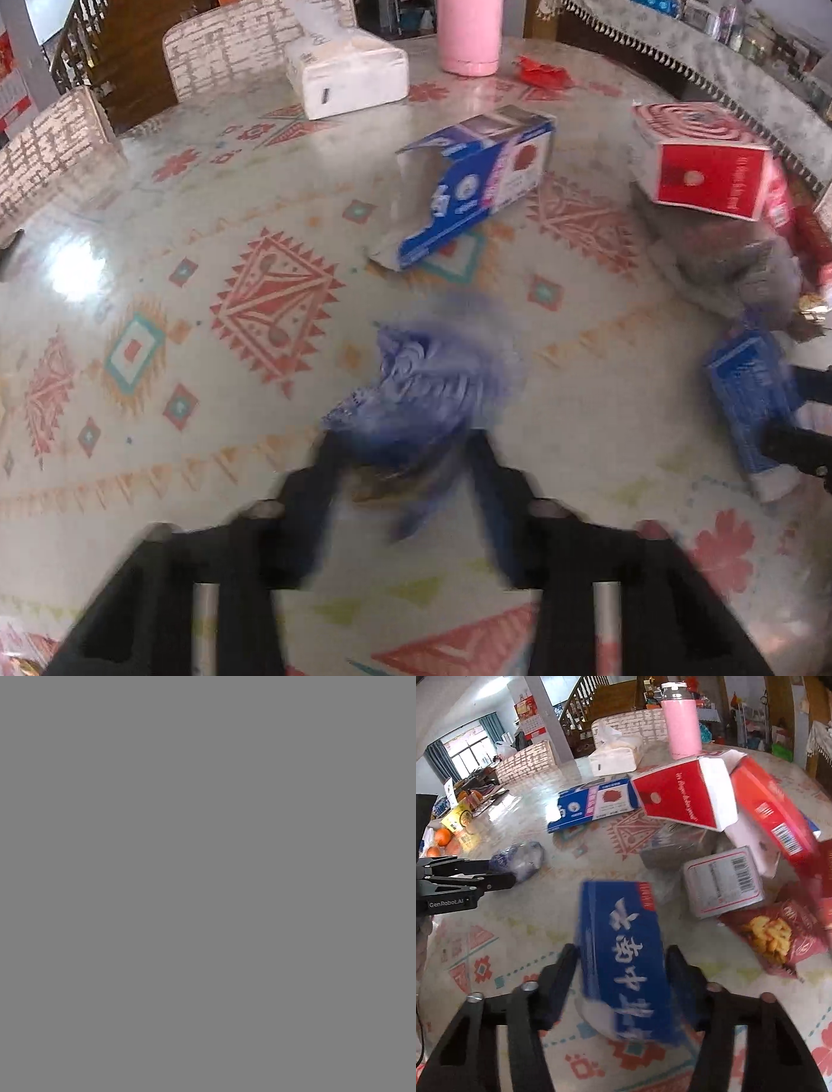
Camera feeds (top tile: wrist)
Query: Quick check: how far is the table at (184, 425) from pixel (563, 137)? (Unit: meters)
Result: 0.333 m
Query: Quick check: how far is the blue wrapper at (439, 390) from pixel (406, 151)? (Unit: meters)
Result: 0.109 m
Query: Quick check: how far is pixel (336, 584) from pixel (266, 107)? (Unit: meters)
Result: 0.406 m
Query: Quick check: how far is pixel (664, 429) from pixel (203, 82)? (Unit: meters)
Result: 0.902 m
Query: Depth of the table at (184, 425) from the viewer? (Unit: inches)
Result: 5.5 in
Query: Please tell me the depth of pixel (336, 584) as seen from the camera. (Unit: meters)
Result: 0.110 m
